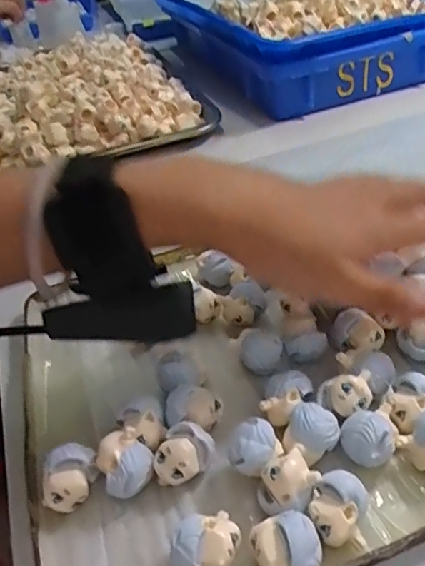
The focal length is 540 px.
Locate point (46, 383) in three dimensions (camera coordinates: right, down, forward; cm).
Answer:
(-9.3, 5.6, 31.5)

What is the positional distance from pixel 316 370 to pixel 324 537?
9.9cm

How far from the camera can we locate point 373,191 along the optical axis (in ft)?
0.906

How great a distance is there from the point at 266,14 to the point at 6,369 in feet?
1.393

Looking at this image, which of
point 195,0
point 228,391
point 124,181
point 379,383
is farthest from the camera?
point 195,0

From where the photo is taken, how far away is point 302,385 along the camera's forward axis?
265 millimetres

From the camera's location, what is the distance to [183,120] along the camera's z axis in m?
0.553

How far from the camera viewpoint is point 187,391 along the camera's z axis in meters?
0.269

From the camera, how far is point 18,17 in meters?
0.837

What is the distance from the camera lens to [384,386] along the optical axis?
0.889 feet

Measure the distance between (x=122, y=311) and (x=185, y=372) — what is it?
45 millimetres

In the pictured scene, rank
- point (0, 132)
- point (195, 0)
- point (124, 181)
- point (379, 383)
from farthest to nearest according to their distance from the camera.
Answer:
1. point (195, 0)
2. point (0, 132)
3. point (379, 383)
4. point (124, 181)

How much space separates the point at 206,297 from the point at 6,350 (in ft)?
0.390

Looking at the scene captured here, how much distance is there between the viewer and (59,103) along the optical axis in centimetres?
54.4

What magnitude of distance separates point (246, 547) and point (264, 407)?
63 millimetres

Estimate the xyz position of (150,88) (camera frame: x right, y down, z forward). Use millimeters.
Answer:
(-65, -206, 578)

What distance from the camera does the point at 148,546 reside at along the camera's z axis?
234 mm

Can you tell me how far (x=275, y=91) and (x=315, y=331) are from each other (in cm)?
33.3

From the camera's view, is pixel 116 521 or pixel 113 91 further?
pixel 113 91

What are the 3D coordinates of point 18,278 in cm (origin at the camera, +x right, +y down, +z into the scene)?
(-9.2, -0.2, 26.8)

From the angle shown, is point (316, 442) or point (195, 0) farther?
point (195, 0)

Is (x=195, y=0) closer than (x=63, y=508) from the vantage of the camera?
No

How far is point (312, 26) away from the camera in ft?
1.671
